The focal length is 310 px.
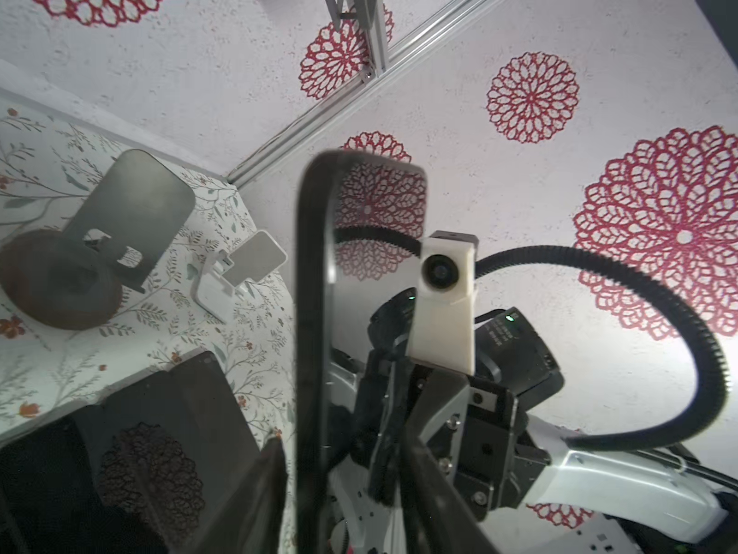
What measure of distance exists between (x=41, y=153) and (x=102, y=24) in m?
0.154

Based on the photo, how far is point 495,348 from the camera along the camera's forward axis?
0.838 ft

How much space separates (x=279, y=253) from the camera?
45.6 cm

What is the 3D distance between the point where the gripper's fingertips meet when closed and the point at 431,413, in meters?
0.072

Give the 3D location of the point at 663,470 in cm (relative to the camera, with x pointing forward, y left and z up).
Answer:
(31.9, -27.8, -17.2)

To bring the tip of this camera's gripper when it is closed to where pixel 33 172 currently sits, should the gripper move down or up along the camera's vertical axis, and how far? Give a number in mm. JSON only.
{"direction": "up", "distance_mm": 147}

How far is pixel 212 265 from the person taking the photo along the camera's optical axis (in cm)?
46.7

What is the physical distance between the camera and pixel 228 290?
1.551 ft

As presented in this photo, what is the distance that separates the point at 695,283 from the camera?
64.7 centimetres

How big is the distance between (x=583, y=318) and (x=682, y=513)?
0.424 m

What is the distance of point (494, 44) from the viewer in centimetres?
66.3

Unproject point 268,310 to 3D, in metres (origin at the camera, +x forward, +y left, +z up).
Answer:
(0.574, 0.193, -0.060)

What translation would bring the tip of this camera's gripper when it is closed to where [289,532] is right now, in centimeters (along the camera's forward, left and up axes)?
(28.1, 9.0, -24.4)

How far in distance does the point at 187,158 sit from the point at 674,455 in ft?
2.663

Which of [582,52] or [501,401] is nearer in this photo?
[501,401]

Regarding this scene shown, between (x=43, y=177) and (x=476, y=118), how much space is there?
718mm

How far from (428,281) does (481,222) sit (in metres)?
0.556

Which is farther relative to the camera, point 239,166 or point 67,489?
point 239,166

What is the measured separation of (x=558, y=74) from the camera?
2.136ft

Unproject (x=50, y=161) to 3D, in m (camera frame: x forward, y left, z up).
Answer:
(0.302, 0.339, 0.115)

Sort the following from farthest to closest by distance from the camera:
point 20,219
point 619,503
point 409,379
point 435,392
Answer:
1. point 619,503
2. point 20,219
3. point 409,379
4. point 435,392

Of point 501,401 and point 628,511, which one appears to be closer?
point 501,401

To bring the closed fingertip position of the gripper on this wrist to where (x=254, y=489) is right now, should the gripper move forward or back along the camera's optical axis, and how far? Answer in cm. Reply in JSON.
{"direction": "back", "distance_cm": 2.7}

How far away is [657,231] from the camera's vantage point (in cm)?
64.9

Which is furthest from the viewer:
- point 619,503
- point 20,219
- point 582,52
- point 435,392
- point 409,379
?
point 582,52

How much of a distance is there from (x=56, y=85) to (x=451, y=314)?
20.31 inches

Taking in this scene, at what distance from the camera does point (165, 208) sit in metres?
0.262
